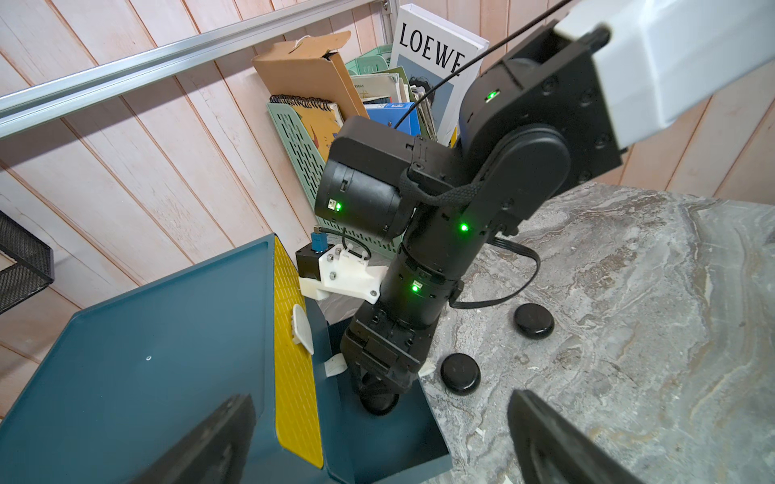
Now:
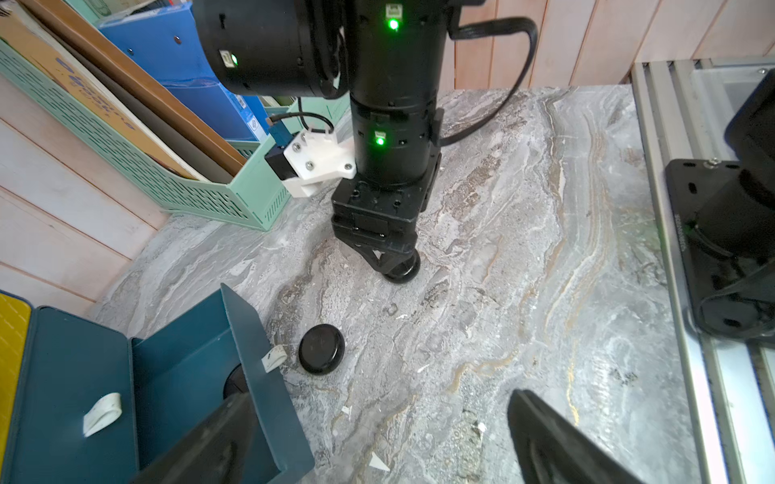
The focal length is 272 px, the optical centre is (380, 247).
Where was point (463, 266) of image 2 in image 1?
[597, 340]
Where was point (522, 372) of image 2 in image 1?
[663, 453]
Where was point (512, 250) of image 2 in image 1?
[650, 338]
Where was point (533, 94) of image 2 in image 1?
[673, 198]
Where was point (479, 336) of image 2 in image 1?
[615, 407]
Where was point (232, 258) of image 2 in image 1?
hidden
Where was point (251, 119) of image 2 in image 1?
hidden
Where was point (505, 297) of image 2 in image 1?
[643, 379]
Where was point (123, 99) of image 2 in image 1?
hidden
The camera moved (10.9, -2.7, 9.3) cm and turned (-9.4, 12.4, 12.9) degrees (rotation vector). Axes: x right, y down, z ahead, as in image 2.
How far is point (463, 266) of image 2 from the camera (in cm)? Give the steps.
In image 1: (597, 340)
Lens distortion: small
With the camera's turn undone = (597, 340) rotated by (9.4, -12.4, -12.9) degrees = (518, 248)
Disparity in x = 518 - 463 = 55 px
Pixels from centre = 518 - 380 = 138 px
Depth = (focal length · move right - pixels from centre · move ahead) / disparity = (272 · 10.9 - 138 · 9.3) / 55 = (2964.8 - 1283.4) / 55 = 1681.4 / 55 = 30.6 cm
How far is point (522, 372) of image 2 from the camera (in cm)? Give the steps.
In image 1: (663, 453)
Lens distortion: small, but non-square pixels can throw off triangulation
Depth by eye ≈ 24.4 cm
